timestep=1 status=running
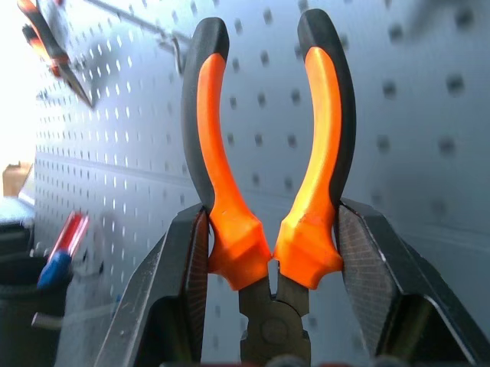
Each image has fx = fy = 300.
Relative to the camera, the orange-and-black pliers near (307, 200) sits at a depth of 8.6 cm.
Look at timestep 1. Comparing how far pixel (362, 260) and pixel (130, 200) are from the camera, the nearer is pixel (362, 260).
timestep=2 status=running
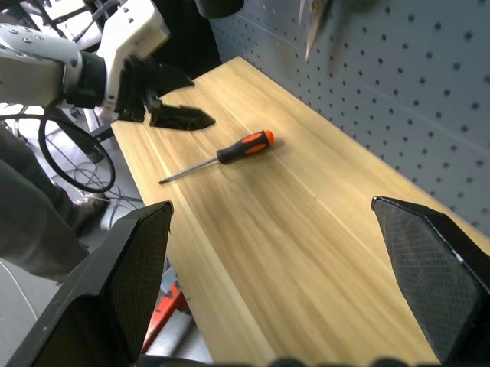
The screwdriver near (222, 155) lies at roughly 42.4 cm from the camera.
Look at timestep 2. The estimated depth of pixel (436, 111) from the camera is 26.4 cm.
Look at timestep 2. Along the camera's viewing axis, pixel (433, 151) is 29.2 cm out.
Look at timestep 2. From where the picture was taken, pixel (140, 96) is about 30.0 cm away.
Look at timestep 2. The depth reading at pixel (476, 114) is 23.5 cm.
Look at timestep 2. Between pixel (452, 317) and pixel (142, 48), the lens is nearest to pixel (452, 317).
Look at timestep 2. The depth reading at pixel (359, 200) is 34.6 cm.
